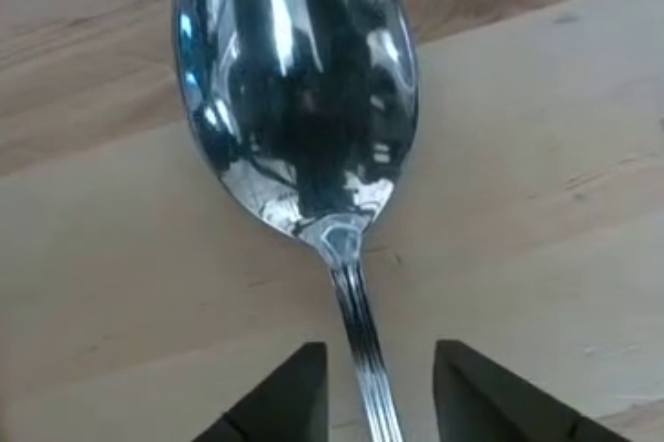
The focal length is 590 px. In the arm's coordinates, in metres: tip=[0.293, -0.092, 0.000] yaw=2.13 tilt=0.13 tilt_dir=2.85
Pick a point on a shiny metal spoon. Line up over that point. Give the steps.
Shiny metal spoon: at (297, 55)
Where the gripper would land: (383, 348)
Error right in the picture ≈ -0.015 m
Error up in the picture ≈ 0.054 m
Picture right, in the arm's axes = (cos(yaw), sin(yaw)) = (cos(2.13), sin(2.13)) = (-0.531, 0.848)
Picture up, in the arm's axes = (-sin(yaw), cos(yaw)) = (-0.848, -0.531)
Move = error right * picture right + error up * picture up = -0.015 * (-0.531, 0.848) + 0.054 * (-0.848, -0.531) = (-0.038, -0.041) m
New position = tip + move = (0.293, -0.092) + (-0.038, -0.041) = (0.255, -0.133) m
Distance to move = sqrt((-0.038)^2 + (-0.041)^2) = 0.056 m
Lined up to begin with (within 0.02 m)? 0.056 >= 0.02, so no
